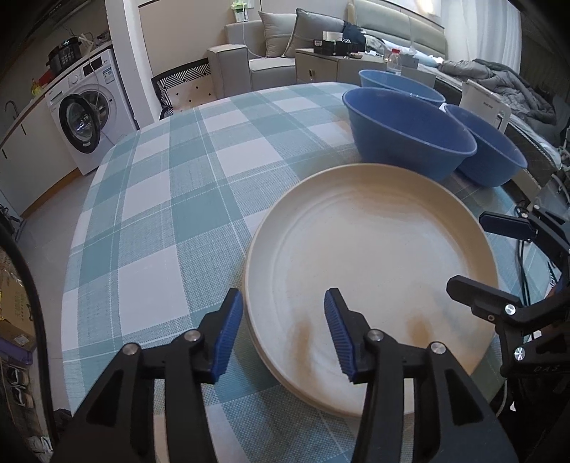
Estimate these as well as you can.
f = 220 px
Q: I'd like the distance from the camera to the spot at pixel column 312, row 391. [cm] No need to be exact.
A: 10
Q: The spot at pixel column 388, row 343 is how far from the camera, in cm? No need to be exact.
A: 7
Q: I'm trying to figure out how much farther back the spot at pixel column 265, row 284 is than the spot at pixel column 349, row 401. Any idea, in cm? No need to be exact.
A: 5
